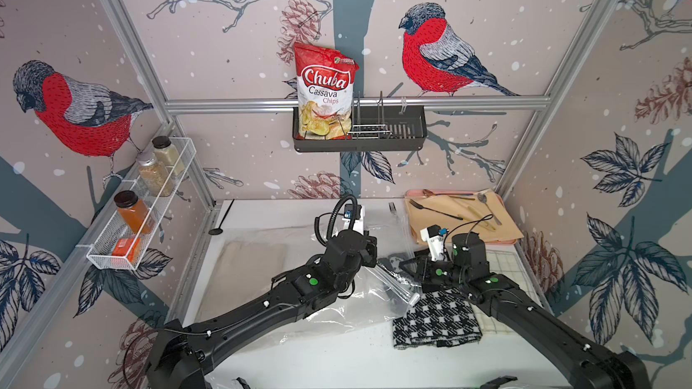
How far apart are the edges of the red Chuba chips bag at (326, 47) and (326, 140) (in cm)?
23.7
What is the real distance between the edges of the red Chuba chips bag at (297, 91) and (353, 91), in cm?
15.7
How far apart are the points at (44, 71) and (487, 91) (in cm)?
112.7
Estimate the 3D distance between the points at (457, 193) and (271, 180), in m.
0.76
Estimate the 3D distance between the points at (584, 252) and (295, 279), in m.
0.81
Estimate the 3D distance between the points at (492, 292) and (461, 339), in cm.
31.2
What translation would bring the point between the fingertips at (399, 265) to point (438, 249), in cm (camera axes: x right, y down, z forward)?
8.5, -4.8, -6.5
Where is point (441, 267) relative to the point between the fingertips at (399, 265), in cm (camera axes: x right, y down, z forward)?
7.9, -0.7, -10.3
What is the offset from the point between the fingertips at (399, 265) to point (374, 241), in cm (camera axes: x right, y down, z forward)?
-9.0, -7.3, -17.1
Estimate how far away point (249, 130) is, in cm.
104.5
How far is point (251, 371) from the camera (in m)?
0.82
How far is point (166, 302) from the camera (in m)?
0.98
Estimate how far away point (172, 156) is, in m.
0.84
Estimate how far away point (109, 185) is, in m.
0.76
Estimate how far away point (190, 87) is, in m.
0.92
